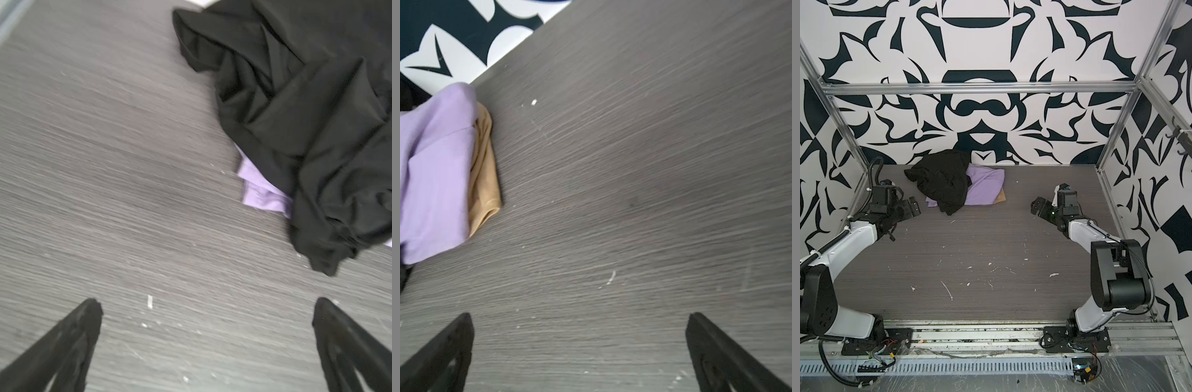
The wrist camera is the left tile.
Prompt: What's the length of the vector from the crumpled black garment @ 323,118 to point 130,13? I need it in centimetres.
Response: approx. 29.0 centimeters

Prompt: Tell me how far into the scene the crumpled black garment @ 323,118 sits, measured from the camera. I need it in centimetres.
Response: approx. 20.0 centimeters

Prompt: Point 332,35 vs point 146,331: how much deeper into the scene is the first? I need it in centimetres.
Response: approx. 3.1 centimeters

Prompt: Depth reading at point 216,127? I need it in centimetres.
Response: approx. 26.8 centimeters

Prompt: What's the distance from my viewpoint to point 130,13? I need it in centimetres.
Response: approx. 30.0 centimeters

